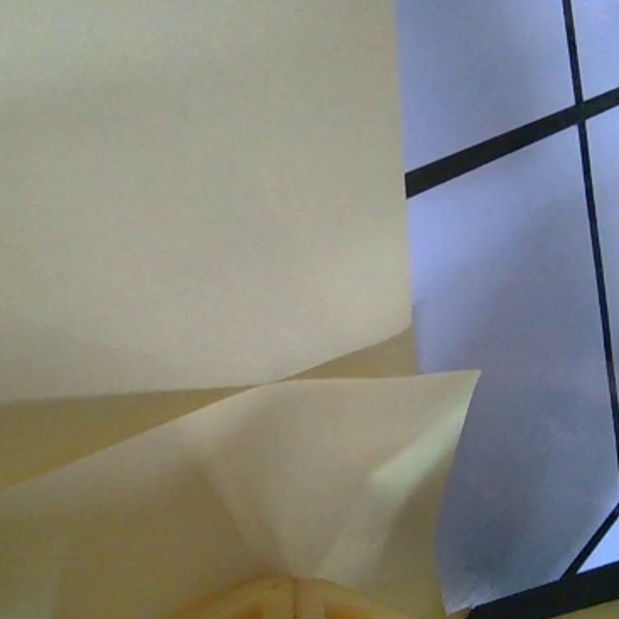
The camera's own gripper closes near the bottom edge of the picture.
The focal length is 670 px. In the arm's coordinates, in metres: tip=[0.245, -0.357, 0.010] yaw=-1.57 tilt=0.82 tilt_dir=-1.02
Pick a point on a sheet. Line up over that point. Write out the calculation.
Sheet: pixel (247, 468)
Going straight down, the gripper lands at: (275, 607)
Offset right in the picture ≈ -0.005 m
Offset up in the picture ≈ 0.021 m
Picture right, in the arm's axes = (cos(yaw), sin(yaw)) = (cos(-1.57), sin(-1.57)) = (0.001, -1.000)
Picture up, in the arm's axes = (-sin(yaw), cos(yaw)) = (1.000, 0.001)
Move = offset right × picture right + offset up × picture up = -0.005 × (0.001, -1.000) + 0.021 × (1.000, 0.001) = (0.021, 0.005) m
Target = tip + move = (0.245, -0.357) + (0.021, 0.005) = (0.266, -0.352) m
Distance to move = √(0.021² + 0.005²) = 0.022 m
Lined up to begin with (within 0.02 m)? 0.022 ≥ 0.02, so no
